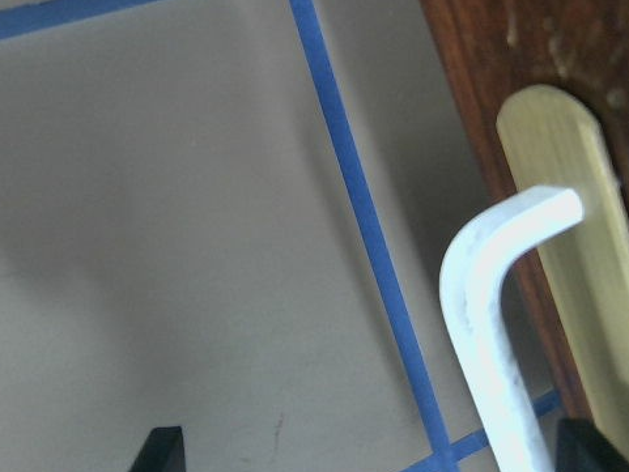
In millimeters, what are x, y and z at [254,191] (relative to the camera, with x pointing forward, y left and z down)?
(271, 27, -20)

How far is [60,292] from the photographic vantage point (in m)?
0.254

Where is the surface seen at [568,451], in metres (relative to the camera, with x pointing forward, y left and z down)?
(0.135, -0.056, 0.048)

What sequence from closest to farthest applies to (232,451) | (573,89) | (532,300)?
(573,89) < (532,300) < (232,451)

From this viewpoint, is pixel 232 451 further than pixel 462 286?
Yes

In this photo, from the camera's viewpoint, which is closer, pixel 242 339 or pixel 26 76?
pixel 26 76

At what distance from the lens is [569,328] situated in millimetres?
161

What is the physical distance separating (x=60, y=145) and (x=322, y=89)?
0.112m

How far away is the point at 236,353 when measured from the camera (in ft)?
0.918

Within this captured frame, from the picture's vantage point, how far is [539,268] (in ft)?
0.549

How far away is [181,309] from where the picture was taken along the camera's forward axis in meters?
0.269

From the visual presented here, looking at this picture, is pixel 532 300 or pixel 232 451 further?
pixel 232 451

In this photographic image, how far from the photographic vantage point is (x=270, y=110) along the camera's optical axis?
0.267 m

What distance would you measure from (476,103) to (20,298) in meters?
0.195

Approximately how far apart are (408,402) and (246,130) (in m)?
0.157

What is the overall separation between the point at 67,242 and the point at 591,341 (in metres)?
0.198

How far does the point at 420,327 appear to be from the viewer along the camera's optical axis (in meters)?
0.306

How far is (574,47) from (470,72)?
35 mm

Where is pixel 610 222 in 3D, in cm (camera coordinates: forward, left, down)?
(12.8, -6.2, -0.3)

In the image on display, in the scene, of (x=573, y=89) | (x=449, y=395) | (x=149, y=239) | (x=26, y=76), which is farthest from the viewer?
(x=449, y=395)

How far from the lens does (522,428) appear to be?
13.9 centimetres

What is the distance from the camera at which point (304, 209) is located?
27.8 cm

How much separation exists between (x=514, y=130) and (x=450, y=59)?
0.030 metres
